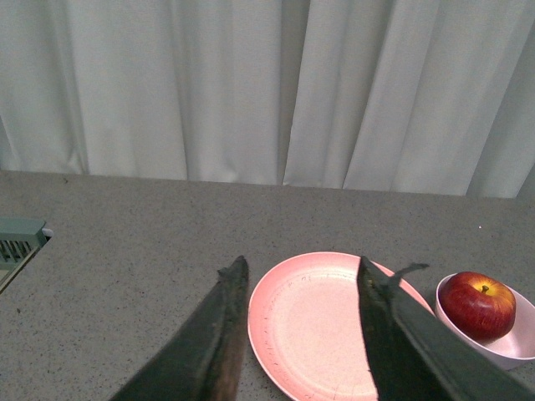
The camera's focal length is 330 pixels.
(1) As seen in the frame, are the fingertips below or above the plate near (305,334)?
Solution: The fingertips appear above the plate near (305,334) in the frame.
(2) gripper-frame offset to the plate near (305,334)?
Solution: Shift 1.4 inches to the right, 10.4 inches down and 7.4 inches forward.
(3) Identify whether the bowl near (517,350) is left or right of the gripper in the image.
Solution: Right, I think.
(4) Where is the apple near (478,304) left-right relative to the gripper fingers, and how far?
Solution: Close to 9.0 inches to the right.
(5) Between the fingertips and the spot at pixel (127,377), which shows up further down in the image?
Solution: In the image, the spot at pixel (127,377) appears further down.
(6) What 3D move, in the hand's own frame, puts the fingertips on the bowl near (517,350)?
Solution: The hand-frame displacement from the fingertips to the bowl near (517,350) is 11.1 inches to the right, 10.7 inches down and 6.7 inches forward.
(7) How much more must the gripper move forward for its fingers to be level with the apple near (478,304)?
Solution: Looks like 7.4 inches.
